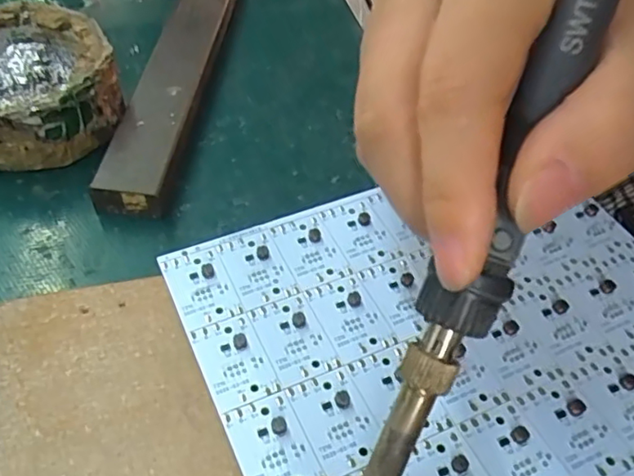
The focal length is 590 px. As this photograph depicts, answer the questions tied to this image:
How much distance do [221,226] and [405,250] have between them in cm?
7.9

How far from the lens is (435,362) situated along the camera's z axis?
14.5cm

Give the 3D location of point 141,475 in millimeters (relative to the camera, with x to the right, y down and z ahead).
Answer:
(-52, 70, 170)

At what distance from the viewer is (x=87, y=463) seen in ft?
0.560

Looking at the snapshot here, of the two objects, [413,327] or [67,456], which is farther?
[413,327]

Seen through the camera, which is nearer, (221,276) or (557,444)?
(557,444)

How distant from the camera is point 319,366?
7.45 inches

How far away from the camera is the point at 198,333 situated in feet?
0.629

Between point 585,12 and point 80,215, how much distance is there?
0.197 metres

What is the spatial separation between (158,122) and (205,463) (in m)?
0.157

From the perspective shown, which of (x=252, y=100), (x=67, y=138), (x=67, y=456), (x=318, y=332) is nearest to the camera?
(x=67, y=456)

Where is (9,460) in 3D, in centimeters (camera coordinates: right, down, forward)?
(-9.1, 6.6, 16.8)

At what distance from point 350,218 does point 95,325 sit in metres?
0.102

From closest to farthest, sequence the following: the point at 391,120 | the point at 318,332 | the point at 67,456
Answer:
the point at 391,120 → the point at 67,456 → the point at 318,332

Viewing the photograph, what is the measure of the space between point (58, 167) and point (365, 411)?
0.579 feet

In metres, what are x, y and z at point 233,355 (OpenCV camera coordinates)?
(-0.027, 0.038, 0.188)

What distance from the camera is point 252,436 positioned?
0.173m

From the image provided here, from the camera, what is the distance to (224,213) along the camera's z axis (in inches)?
9.99

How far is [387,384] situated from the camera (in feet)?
0.616

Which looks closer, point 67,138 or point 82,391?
point 82,391

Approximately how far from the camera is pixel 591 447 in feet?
0.595

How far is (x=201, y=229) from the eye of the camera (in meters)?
0.247

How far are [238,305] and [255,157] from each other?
99 mm
